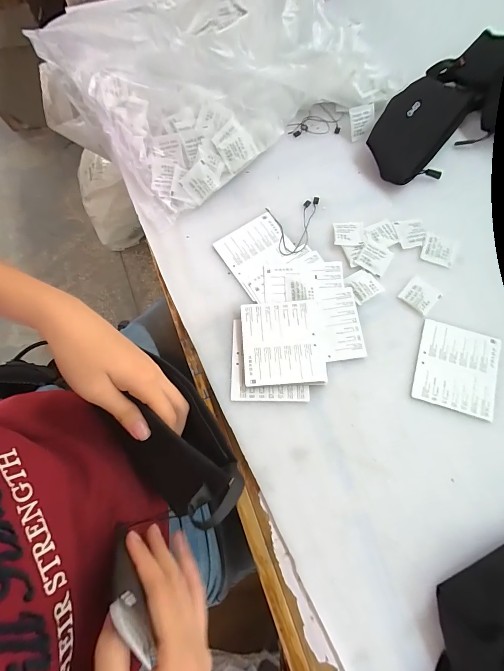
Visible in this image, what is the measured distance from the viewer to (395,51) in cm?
69.7

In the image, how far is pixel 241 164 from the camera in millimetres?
441

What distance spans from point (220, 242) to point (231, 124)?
0.517 ft

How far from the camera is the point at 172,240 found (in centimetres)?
42.8

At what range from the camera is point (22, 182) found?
1565 mm

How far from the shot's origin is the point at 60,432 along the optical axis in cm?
27.4

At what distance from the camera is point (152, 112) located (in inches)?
16.17

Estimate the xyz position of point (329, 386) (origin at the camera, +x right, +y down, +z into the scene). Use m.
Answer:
(0.090, 0.059, 0.363)

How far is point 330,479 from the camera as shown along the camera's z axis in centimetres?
33.5

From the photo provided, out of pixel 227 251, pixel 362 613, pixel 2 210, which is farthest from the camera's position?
pixel 2 210

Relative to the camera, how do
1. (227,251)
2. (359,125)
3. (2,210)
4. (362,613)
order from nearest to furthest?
(362,613)
(227,251)
(359,125)
(2,210)

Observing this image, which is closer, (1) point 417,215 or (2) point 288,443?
(2) point 288,443

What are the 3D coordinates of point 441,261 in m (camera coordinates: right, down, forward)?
(0.250, -0.097, 0.411)

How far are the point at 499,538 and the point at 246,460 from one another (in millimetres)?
265

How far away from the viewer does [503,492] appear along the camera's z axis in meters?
0.332

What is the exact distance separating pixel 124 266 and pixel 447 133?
3.792ft

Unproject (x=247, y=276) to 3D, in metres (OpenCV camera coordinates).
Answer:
(-0.006, -0.078, 0.408)

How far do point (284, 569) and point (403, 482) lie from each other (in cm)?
15.2

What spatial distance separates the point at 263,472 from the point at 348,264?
280mm

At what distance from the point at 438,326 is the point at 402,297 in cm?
5.5

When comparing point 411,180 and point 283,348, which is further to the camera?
point 411,180

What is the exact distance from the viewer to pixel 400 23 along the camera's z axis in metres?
0.682
